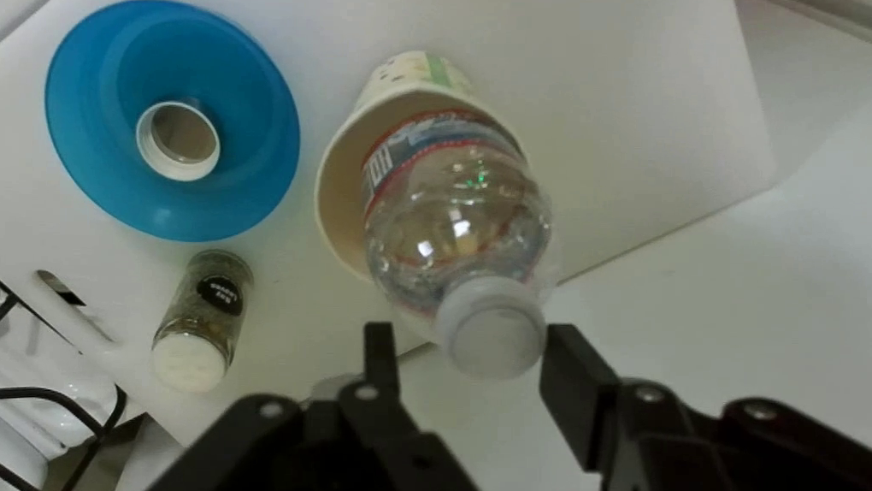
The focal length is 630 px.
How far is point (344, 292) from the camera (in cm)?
40.8
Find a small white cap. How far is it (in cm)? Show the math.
Pixel: (189, 359)
Endpoints: (153, 362), (226, 362)
Size in the image = 226 − 153 = 73 px
Real size ≈ 3.8 cm
Distance = focal length × real size ÷ size in the image = 630 × 3.8 ÷ 73 = 32.8 cm
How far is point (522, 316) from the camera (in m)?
0.164
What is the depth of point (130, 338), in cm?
43.8
